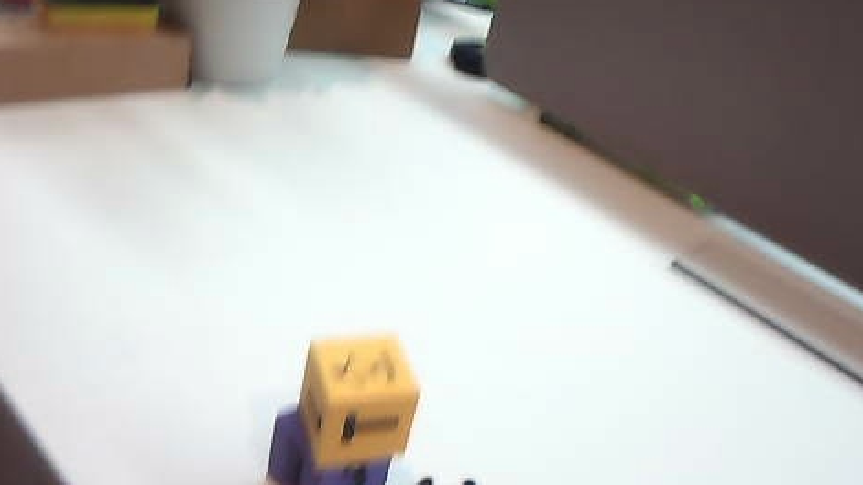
[request] Looking at the picture, what's the actual width of the yellow block located at (360, 394)?
[reply] 6.6 centimetres
[request] Give me the depth of the white plant pot located at (237, 19).
[reply] 91.5 centimetres
[request] camera to the yellow block located at (360, 394) distance pls
[reply] 43.7 centimetres
